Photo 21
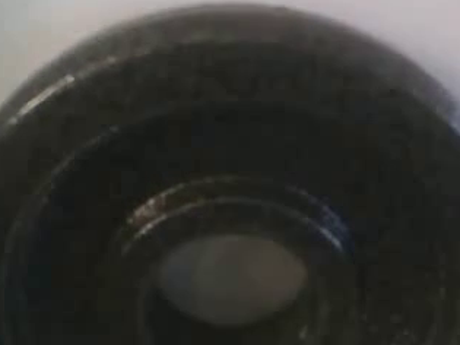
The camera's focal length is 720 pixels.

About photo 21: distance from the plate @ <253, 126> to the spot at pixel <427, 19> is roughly 3.5 cm
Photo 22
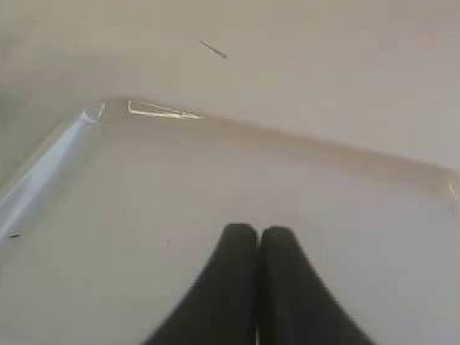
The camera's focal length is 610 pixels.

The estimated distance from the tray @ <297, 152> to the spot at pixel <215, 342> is 30.6 cm.
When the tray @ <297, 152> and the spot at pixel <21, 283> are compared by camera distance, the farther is the tray @ <297, 152>.
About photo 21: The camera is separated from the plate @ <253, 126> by 9.1 cm.
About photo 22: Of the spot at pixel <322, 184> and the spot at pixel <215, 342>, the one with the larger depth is the spot at pixel <322, 184>.
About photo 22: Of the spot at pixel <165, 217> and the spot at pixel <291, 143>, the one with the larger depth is the spot at pixel <291, 143>.
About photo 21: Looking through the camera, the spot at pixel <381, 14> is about 10.5 cm away.
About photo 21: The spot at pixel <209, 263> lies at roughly 10.9 cm from the camera.
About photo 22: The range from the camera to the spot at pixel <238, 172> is 36.5 cm.
